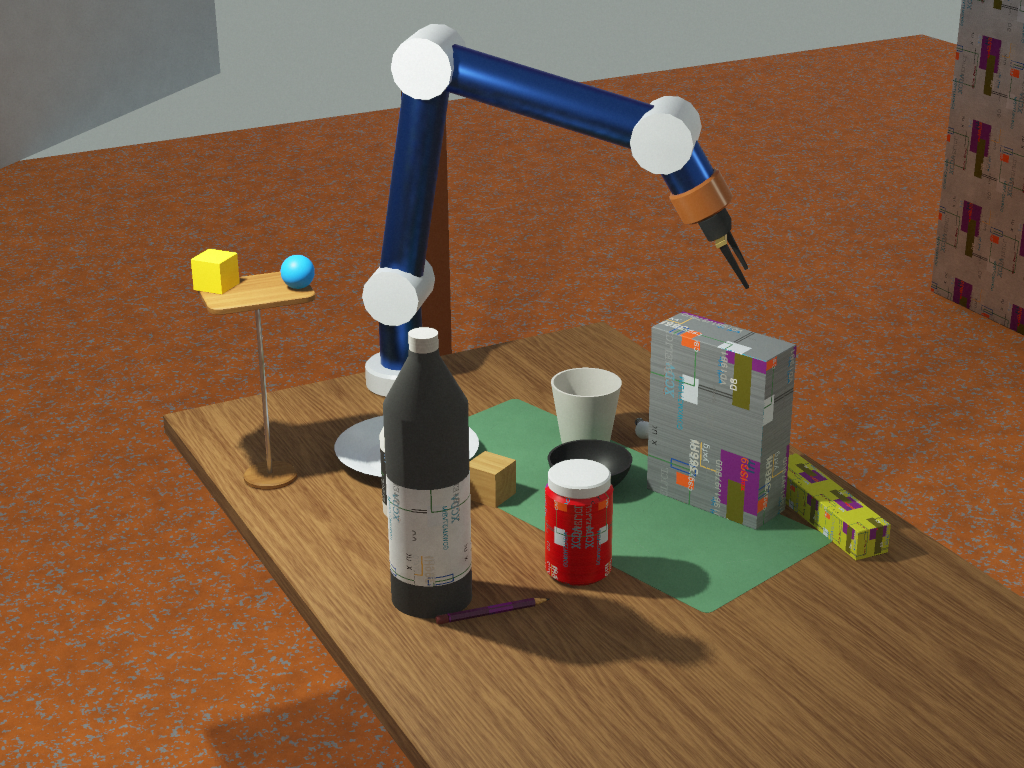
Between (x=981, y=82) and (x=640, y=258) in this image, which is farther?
(x=640, y=258)

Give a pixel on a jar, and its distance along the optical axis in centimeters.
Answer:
(578, 522), 174.8 centimeters

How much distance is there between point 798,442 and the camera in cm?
389.6

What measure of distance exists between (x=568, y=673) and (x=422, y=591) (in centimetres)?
18.6

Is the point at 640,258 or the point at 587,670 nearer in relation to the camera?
the point at 587,670

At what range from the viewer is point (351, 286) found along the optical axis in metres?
4.858

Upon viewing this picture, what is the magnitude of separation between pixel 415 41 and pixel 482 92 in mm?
104

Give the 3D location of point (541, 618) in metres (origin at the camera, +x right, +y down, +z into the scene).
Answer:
(0.031, 0.249, 1.730)

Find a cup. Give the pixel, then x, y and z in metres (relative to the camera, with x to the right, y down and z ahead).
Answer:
[585, 403], at (0.092, 0.024, 2.041)

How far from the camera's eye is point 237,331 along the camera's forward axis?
4.548 metres

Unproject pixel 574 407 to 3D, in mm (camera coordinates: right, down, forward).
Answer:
(79, 30, 2048)

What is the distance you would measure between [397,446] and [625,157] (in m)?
4.508

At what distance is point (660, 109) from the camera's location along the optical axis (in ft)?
6.571

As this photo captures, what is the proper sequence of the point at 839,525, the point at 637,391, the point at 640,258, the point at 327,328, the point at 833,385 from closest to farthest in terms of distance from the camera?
the point at 839,525 < the point at 637,391 < the point at 833,385 < the point at 327,328 < the point at 640,258

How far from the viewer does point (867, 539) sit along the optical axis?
71.93 inches

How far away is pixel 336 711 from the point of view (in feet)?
9.622

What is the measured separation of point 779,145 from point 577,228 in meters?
1.231

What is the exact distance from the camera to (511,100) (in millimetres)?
2039

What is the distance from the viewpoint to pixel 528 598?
1.750 m
